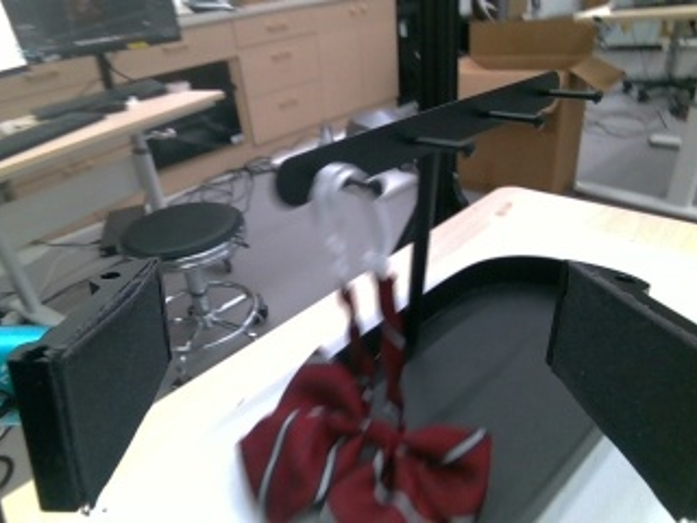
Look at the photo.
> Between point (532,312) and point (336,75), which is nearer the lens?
point (532,312)
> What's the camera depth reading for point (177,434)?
0.34 metres
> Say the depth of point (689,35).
3.64 metres
